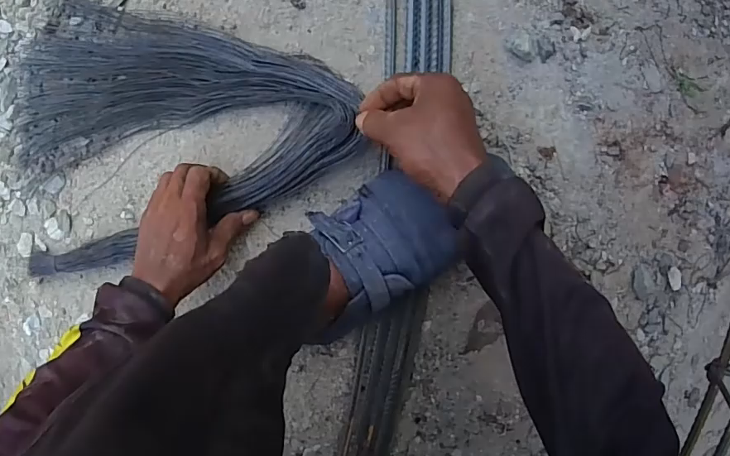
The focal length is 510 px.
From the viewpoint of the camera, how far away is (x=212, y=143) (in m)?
0.503

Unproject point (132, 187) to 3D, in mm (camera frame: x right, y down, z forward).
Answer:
(-259, -48, 530)

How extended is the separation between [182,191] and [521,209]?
0.964ft

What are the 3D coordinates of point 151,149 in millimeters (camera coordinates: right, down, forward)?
(-229, -88, 516)

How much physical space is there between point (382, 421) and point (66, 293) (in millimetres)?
443

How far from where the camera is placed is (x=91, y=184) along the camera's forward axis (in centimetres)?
54.5

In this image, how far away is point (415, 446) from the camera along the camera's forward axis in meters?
0.584

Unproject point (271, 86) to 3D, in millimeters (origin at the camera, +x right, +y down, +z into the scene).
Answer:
(-82, -132, 457)

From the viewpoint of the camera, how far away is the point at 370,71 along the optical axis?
18.54 inches

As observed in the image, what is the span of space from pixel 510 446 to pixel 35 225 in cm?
67.7

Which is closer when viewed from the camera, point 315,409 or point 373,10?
point 373,10

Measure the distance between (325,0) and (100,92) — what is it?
10.62 inches

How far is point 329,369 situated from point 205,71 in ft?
1.149

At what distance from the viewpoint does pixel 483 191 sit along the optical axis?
0.337m

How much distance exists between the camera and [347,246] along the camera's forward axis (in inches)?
17.06

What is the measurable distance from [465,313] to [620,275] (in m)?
0.180

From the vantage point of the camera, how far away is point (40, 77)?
522 mm

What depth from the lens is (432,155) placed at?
35.5cm

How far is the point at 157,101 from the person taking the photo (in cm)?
49.0
